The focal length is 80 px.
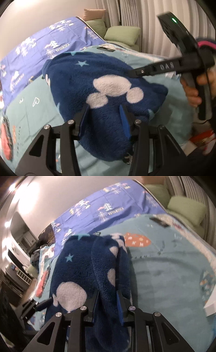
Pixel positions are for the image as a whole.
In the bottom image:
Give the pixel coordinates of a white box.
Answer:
[210,304]

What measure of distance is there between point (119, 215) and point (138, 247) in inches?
23.51

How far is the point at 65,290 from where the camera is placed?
13.2 centimetres

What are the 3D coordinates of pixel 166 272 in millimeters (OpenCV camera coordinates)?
(139, 1, 165)

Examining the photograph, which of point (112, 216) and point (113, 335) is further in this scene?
point (112, 216)

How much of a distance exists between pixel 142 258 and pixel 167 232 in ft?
0.845

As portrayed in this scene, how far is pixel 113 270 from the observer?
0.139 meters

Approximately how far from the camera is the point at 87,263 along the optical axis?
152mm

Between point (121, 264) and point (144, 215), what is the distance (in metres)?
0.560

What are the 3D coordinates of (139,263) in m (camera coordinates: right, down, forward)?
(0.079, -0.022, 0.207)

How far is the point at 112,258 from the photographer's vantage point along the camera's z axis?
0.154 meters

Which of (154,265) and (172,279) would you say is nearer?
(172,279)

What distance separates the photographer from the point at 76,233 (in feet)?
2.640

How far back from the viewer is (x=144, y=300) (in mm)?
149

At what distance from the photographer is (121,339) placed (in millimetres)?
83

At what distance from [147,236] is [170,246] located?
4.11 inches

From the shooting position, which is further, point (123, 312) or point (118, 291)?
point (118, 291)

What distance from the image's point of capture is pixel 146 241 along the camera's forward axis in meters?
0.259
